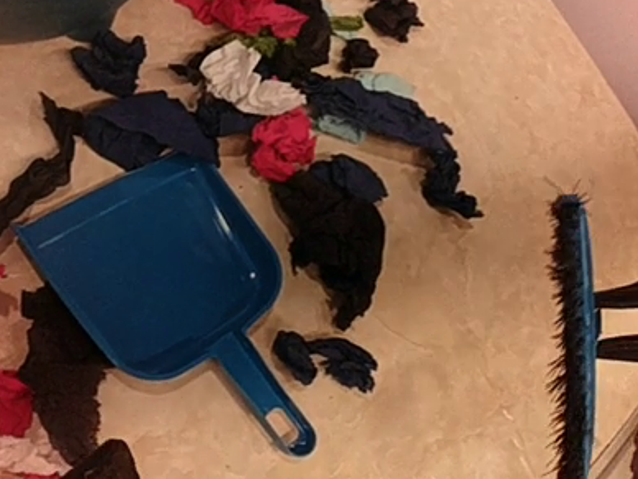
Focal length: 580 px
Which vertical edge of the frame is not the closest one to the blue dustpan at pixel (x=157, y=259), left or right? right
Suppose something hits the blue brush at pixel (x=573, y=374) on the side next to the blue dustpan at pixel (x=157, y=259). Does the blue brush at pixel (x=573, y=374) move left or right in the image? right
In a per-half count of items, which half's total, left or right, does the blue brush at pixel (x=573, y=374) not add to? left
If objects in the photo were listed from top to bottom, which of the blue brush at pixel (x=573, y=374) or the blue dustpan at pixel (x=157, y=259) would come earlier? the blue dustpan
